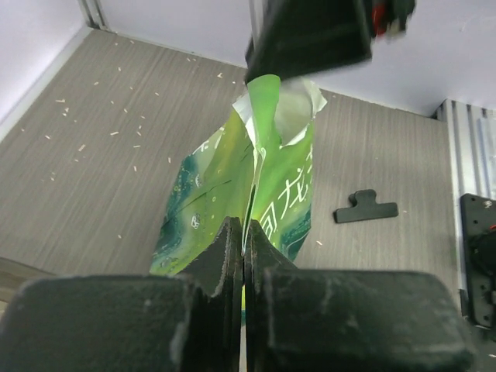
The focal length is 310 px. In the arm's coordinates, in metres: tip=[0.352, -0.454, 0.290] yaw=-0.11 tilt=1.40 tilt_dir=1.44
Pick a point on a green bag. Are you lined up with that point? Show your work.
Green bag: at (257, 143)
Where the gripper would land if lowered vertically: (228, 309)
Gap right in the image ≈ 0.008 m
Gap up in the image ≈ 0.041 m
Image right, in the arm's axes = (cos(yaw), sin(yaw)) = (cos(-0.11), sin(-0.11)) = (0.994, -0.110)
Image up, in the arm's axes = (-sin(yaw), cos(yaw)) = (0.110, 0.994)
Move = gap right × image right + gap up × image up = 0.008 × (0.994, -0.110) + 0.041 × (0.110, 0.994) = (0.012, 0.040) m
New position = tip + move = (0.352, -0.454) + (0.012, 0.040) = (0.364, -0.414) m
Length of the move = √(0.012² + 0.040²) = 0.042 m
Lined up (within 0.02 m)? 0.042 ≥ 0.02, so no
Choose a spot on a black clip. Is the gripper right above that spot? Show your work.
Black clip: at (366, 208)
Where the gripper would land if lowered vertically: (228, 309)
Gap right in the image ≈ 0.202 m
Gap up in the image ≈ 0.138 m
Image right, in the arm's axes = (cos(yaw), sin(yaw)) = (cos(-0.11), sin(-0.11)) = (0.994, -0.110)
Image up, in the arm's axes = (-sin(yaw), cos(yaw)) = (0.110, 0.994)
Move = gap right × image right + gap up × image up = 0.202 × (0.994, -0.110) + 0.138 × (0.110, 0.994) = (0.216, 0.115) m
New position = tip + move = (0.352, -0.454) + (0.216, 0.115) = (0.568, -0.339) m
Length of the move = √(0.216² + 0.115²) = 0.245 m
Lined up (within 0.02 m)? 0.245 ≥ 0.02, so no
